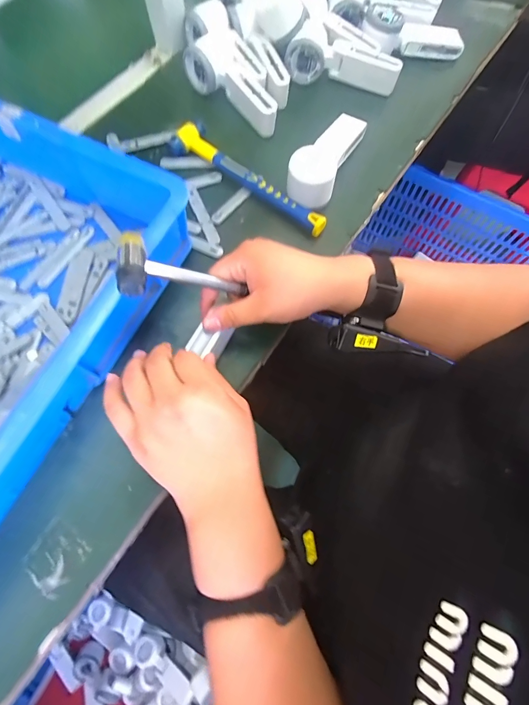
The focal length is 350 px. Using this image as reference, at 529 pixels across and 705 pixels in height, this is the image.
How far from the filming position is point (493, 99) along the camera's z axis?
759 millimetres

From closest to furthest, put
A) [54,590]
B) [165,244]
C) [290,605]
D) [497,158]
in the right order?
[290,605] < [54,590] < [165,244] < [497,158]

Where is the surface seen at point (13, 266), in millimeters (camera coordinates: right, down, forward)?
(-297, -102, 417)

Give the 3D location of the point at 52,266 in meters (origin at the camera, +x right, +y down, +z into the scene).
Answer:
(-0.253, -0.102, 0.420)

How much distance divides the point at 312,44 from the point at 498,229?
2.381 feet

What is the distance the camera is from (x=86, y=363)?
0.354 metres

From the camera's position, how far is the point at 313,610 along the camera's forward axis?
11.52 inches

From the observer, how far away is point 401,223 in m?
1.109

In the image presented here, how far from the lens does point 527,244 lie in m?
0.921

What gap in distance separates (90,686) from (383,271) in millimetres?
1139

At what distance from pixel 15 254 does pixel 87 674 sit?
3.257ft

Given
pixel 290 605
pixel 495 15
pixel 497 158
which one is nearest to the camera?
pixel 290 605

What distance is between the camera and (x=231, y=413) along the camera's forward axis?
27.9 cm

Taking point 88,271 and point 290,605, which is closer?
point 290,605

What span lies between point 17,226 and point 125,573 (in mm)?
451

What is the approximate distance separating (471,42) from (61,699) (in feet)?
5.420

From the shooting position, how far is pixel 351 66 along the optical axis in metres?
0.515

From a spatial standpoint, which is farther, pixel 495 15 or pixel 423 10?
pixel 495 15

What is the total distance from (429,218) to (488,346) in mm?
847

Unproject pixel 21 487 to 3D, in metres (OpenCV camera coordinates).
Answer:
(-0.230, 0.128, 0.332)

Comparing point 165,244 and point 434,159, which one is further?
point 434,159

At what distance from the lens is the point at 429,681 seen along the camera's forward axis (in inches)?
7.56

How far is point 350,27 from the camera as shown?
523 millimetres
